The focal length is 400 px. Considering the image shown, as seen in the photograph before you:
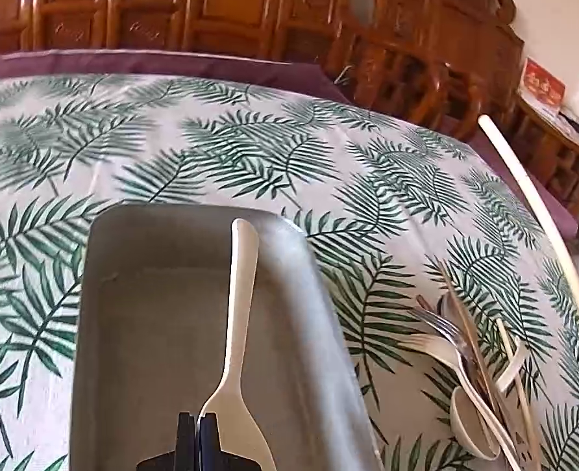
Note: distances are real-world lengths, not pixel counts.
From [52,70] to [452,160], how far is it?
2.829 feet

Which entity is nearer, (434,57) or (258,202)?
(258,202)

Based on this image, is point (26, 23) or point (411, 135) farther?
point (26, 23)

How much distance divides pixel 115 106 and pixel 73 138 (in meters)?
0.097

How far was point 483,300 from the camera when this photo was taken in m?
0.353

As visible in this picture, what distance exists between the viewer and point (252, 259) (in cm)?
17.8

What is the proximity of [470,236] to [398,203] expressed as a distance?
0.333 feet

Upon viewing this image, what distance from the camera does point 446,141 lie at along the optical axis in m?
0.700

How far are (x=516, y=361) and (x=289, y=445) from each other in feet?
0.654

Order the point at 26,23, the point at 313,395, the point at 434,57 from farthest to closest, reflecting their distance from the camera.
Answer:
the point at 26,23, the point at 434,57, the point at 313,395

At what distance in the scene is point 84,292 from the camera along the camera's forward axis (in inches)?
6.38

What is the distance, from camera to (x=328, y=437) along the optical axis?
0.183 metres

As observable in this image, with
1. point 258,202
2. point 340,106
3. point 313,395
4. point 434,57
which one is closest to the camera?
point 313,395

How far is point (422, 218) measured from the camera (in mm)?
424

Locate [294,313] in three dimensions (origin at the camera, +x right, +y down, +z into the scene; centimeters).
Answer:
(0.3, 4.6, 23.7)

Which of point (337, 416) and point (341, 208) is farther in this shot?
point (341, 208)

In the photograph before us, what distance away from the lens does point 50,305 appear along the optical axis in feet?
0.669

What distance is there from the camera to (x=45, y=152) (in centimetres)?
32.3

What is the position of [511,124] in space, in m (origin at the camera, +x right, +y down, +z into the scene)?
(0.926, -0.497, 1.428)

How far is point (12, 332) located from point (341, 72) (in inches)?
44.46

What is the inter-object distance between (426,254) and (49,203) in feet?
1.099

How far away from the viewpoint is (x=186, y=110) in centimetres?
45.8

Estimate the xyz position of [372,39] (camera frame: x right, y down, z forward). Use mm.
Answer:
(244, -530, 971)
